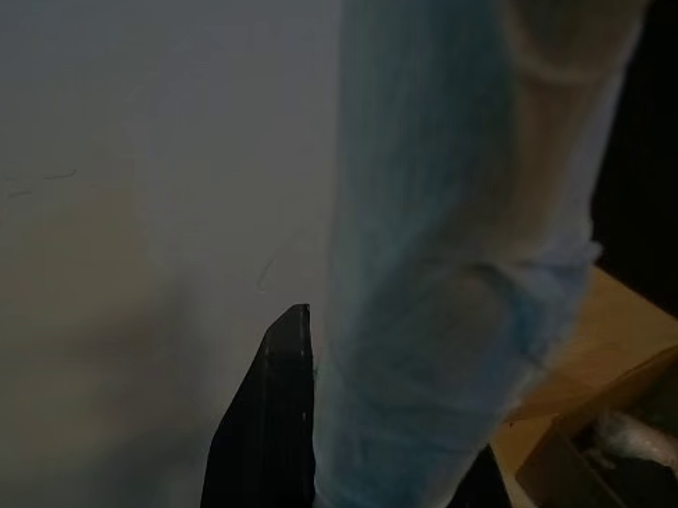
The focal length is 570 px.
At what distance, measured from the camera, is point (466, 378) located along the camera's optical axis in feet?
0.199

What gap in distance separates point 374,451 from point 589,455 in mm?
1030

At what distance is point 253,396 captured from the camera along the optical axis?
2.99 inches

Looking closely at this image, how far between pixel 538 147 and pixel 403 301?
0.064 feet

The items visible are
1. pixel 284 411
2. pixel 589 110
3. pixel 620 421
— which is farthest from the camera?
pixel 620 421

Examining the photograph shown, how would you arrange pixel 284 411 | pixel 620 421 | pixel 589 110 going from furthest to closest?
pixel 620 421 > pixel 284 411 > pixel 589 110

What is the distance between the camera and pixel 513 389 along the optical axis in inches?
2.49

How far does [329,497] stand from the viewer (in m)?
0.064

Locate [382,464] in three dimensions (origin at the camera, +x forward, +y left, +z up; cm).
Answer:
(6.0, -0.5, -2.2)

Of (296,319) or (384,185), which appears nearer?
(384,185)

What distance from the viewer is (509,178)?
5.3cm

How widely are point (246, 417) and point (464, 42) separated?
0.052 metres

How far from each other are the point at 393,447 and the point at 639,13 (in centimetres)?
4.6

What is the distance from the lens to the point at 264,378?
0.078 metres

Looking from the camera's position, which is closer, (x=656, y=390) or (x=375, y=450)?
(x=375, y=450)

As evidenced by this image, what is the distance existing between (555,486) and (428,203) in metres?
1.060

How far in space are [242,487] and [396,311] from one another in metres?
0.028

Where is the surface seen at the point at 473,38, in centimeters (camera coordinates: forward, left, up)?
(4.8, -1.1, 1.8)

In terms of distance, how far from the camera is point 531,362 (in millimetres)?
63

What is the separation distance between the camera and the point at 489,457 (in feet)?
0.237

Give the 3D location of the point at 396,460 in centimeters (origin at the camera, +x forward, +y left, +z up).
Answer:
(6.0, -0.6, -2.2)

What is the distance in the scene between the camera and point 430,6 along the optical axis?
0.048 meters

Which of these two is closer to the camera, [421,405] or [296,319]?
[421,405]
